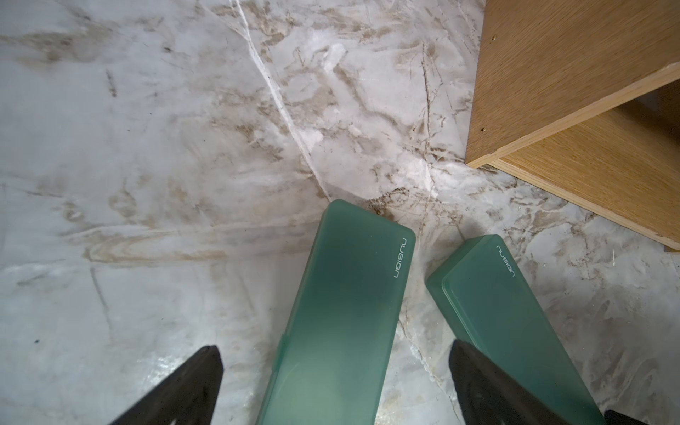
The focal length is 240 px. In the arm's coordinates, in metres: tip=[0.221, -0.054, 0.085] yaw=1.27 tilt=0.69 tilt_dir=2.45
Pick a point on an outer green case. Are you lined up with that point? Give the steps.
Outer green case: at (329, 368)
Going straight down, the gripper lands at: (311, 325)
Error right in the image ≈ 0.011 m
Error up in the image ≈ -0.023 m
Image right, in the arm's axes = (cos(yaw), sin(yaw)) = (cos(1.27), sin(1.27)) = (0.296, 0.955)
Image up, in the arm's axes = (-sin(yaw), cos(yaw)) = (-0.955, 0.296)
Move = error right · image right + error up · image up = 0.011 · (0.296, 0.955) + (-0.023) · (-0.955, 0.296) = (0.025, 0.004) m
Target = tip + move = (0.221, -0.054) + (0.025, 0.004) = (0.246, -0.050) m
Length of the move = √(0.025² + 0.004²) = 0.025 m
Lined up (within 0.02 m)? 0.025 ≥ 0.02, so no
